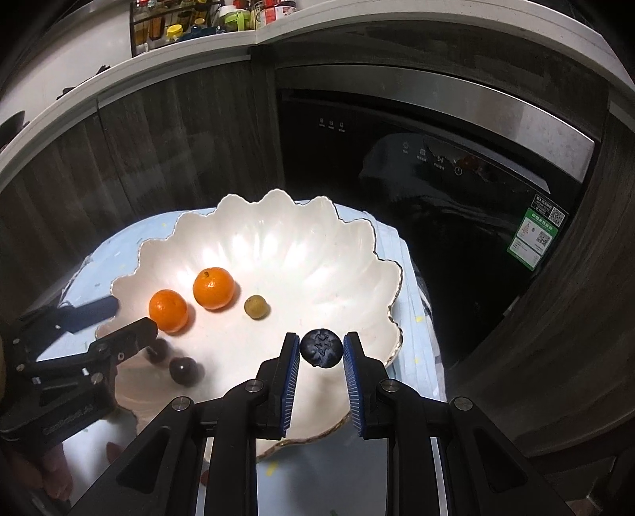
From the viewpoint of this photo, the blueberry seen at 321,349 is 114 mm away.
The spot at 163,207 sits 494 mm from the camera.
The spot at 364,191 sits 406 mm from the camera.
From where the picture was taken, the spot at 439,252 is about 333 mm away.
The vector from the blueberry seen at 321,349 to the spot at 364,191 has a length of 353 mm.
